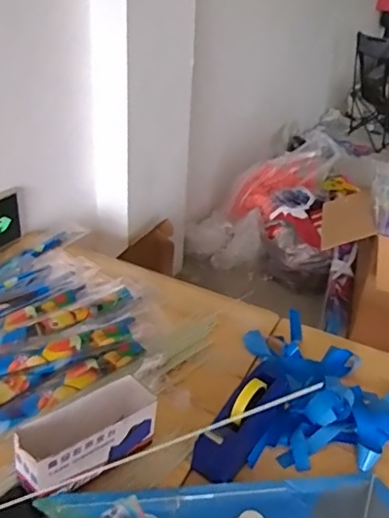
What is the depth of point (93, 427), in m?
0.79
